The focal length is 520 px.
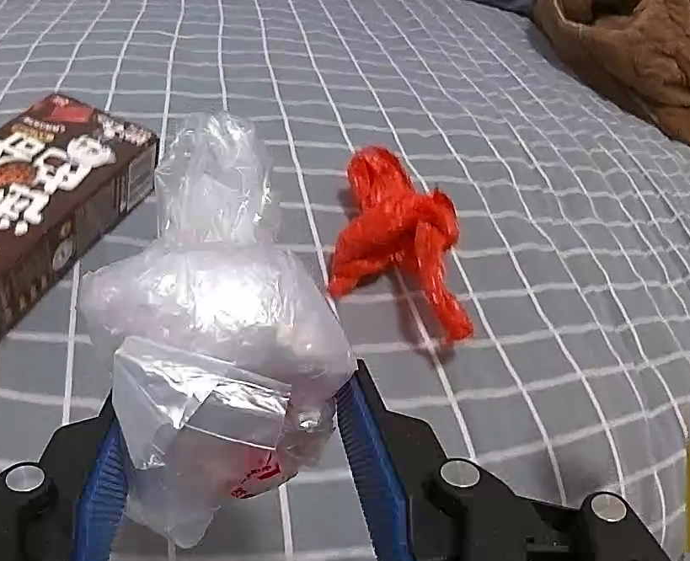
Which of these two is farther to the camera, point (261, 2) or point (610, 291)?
point (261, 2)

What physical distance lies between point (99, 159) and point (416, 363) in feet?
0.69

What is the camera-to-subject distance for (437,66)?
0.61 meters

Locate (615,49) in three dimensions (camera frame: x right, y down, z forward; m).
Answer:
(0.421, -0.328, 0.643)

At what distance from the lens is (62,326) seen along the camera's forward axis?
239mm

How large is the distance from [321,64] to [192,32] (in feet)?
0.50

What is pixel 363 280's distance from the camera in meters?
0.32

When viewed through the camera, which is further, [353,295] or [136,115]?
[136,115]

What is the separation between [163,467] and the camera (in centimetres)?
8.9

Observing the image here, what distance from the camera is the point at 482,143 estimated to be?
1.555 ft

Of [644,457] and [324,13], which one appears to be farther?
[324,13]

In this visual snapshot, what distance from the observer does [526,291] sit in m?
0.35

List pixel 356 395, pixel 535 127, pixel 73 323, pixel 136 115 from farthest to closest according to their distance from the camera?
pixel 535 127, pixel 136 115, pixel 73 323, pixel 356 395

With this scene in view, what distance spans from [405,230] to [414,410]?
104mm

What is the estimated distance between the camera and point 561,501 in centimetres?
24.4

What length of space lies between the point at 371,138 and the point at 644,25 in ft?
1.77

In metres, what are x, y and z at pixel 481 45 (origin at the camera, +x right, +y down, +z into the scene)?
(0.222, -0.350, 0.717)

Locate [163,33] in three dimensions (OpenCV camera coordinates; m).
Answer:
(-0.192, -0.277, 0.505)

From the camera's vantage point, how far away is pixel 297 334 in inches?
3.91

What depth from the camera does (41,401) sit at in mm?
208

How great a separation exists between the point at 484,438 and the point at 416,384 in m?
0.05

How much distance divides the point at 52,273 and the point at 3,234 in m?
0.04

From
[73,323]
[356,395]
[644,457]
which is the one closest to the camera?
[356,395]
